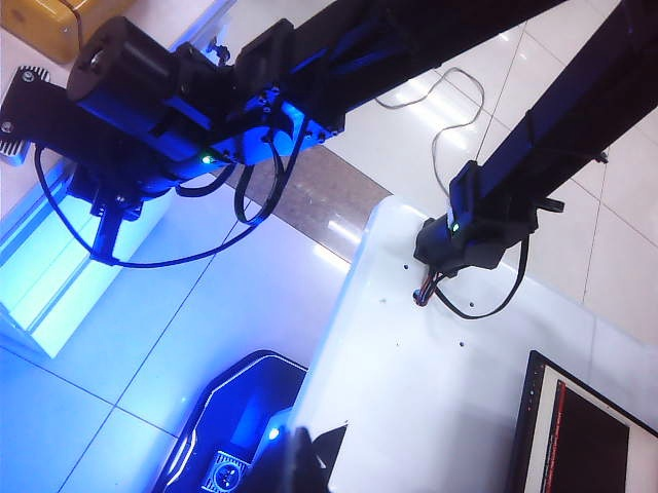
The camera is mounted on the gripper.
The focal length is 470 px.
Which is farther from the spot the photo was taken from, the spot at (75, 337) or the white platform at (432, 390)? the spot at (75, 337)
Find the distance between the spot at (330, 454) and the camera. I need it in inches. 16.5 in
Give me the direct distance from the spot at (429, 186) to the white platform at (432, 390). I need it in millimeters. 1169 mm
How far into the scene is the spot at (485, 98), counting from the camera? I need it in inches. 72.7 in
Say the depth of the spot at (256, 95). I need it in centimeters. 28.5 cm
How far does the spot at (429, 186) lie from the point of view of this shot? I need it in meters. 1.579 m
